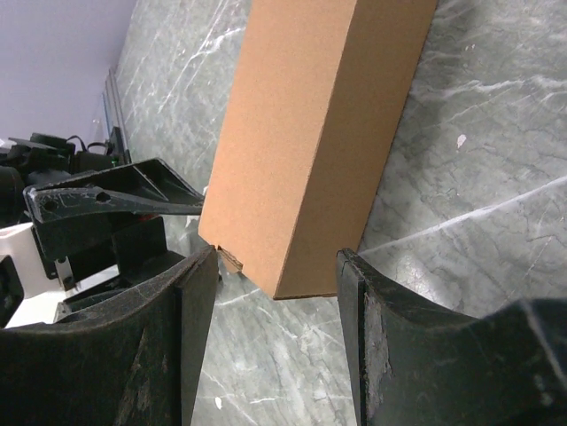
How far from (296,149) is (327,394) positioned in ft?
0.469

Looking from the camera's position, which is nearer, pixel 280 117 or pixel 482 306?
pixel 482 306

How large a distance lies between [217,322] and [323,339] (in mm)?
129

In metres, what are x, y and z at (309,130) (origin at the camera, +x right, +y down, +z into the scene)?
(0.009, -0.036, 0.158)

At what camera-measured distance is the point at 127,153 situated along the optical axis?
572mm

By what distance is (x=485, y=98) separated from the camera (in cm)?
15.1

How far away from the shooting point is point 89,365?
0.056 m

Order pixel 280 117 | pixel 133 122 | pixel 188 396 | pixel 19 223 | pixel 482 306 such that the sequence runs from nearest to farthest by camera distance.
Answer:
pixel 188 396, pixel 482 306, pixel 280 117, pixel 19 223, pixel 133 122

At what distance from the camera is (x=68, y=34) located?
2.155 ft

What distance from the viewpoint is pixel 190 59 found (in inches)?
16.03

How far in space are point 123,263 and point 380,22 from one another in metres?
0.275

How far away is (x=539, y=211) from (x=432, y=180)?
0.046 meters

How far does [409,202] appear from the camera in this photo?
6.85 inches

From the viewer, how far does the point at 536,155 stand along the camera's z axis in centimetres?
13.4

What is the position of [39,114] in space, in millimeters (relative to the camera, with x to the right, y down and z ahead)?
(-546, -210, 750)

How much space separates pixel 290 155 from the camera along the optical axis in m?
0.167

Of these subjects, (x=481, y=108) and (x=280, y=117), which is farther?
(x=280, y=117)

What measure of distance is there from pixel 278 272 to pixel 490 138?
111mm

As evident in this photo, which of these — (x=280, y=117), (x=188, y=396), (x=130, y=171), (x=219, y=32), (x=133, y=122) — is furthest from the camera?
(x=133, y=122)

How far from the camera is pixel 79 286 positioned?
289 millimetres

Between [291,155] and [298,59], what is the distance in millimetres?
47

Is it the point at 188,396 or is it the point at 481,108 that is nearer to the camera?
the point at 188,396

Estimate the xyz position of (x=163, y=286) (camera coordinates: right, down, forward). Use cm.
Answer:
(-3.5, 2.1, 9.7)
